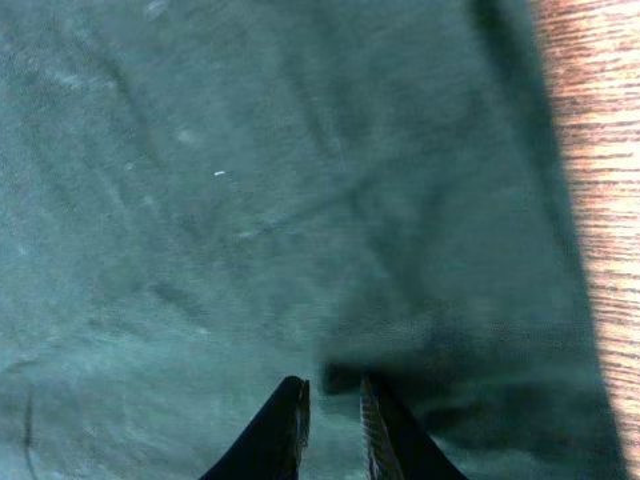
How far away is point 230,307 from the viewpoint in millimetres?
120

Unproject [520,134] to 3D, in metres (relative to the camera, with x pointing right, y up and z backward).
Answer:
(0.033, 0.017, -0.070)

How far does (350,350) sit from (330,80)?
63 mm

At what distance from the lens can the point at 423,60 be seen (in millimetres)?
72

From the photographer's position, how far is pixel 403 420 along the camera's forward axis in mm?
70

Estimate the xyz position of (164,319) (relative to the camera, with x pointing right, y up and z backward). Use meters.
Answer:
(-0.049, -0.025, -0.138)

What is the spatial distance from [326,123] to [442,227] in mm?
30

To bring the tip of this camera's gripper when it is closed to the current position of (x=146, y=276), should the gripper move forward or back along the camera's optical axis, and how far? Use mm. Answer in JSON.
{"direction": "forward", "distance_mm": 40}

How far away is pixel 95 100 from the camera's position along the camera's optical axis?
117 mm

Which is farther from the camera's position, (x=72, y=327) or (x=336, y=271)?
(x=72, y=327)

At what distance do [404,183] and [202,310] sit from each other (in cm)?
7.4

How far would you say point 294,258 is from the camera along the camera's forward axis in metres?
0.10

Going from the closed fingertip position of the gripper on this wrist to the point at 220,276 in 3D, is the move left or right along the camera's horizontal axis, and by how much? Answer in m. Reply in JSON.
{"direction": "left", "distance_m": 0.030}

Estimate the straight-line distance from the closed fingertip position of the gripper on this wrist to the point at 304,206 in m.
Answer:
0.04

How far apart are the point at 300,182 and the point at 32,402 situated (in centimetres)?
22.8

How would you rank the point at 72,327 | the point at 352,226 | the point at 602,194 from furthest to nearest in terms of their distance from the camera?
the point at 72,327, the point at 352,226, the point at 602,194

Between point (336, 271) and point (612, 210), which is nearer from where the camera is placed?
point (612, 210)

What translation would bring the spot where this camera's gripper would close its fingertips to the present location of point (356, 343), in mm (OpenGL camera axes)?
(6, 10, -9)

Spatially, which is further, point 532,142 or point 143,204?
point 143,204

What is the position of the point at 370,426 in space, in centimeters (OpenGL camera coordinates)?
(1.0, -3.7, -8.5)

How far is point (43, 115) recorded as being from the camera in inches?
5.15

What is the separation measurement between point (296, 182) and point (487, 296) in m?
0.05

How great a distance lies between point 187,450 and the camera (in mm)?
171

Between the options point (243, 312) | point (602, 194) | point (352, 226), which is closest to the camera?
point (602, 194)

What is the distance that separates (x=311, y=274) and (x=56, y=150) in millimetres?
92

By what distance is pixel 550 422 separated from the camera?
0.09 metres

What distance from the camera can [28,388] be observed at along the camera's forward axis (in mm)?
230
